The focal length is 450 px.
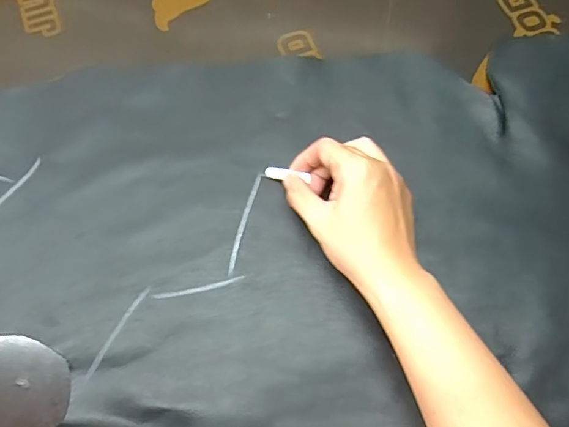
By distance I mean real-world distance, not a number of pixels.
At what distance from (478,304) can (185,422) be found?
0.805ft

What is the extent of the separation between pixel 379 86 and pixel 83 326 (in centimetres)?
33.7

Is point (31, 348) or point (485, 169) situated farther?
point (485, 169)

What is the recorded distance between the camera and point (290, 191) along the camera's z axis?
1.196 ft

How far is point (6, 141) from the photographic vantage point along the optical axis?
1.371 feet

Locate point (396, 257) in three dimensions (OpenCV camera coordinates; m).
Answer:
(0.077, 0.030, 0.313)

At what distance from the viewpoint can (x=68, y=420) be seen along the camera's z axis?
0.33 metres

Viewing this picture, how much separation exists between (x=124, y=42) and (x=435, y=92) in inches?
12.25

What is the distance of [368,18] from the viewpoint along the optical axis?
0.47 m

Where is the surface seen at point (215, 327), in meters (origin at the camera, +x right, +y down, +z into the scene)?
(-0.055, 0.091, 0.361)

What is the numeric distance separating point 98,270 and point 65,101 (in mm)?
174

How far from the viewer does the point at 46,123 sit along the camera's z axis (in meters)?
0.43

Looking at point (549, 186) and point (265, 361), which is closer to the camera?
point (265, 361)

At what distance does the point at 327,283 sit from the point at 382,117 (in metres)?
0.17

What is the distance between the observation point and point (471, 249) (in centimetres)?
38.3

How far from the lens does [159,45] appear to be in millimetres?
458

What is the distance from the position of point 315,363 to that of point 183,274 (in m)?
0.13

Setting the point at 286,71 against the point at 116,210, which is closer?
the point at 116,210

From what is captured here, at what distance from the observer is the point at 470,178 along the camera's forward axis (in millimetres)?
402

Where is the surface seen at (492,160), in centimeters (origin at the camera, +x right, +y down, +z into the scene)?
(18.7, -4.8, 40.8)

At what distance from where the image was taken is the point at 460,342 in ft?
0.95

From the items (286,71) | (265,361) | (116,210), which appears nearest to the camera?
(265,361)

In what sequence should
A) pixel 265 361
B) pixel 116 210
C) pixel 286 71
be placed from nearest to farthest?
pixel 265 361
pixel 116 210
pixel 286 71
